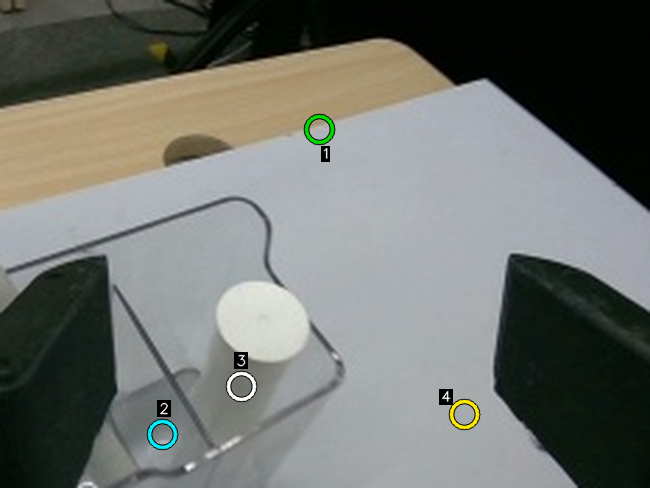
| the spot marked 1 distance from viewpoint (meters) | 0.390 |
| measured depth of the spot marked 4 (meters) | 0.281 |
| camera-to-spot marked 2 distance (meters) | 0.230 |
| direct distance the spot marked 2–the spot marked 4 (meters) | 0.135 |
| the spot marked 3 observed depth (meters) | 0.169 |
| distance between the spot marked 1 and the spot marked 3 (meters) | 0.249 |
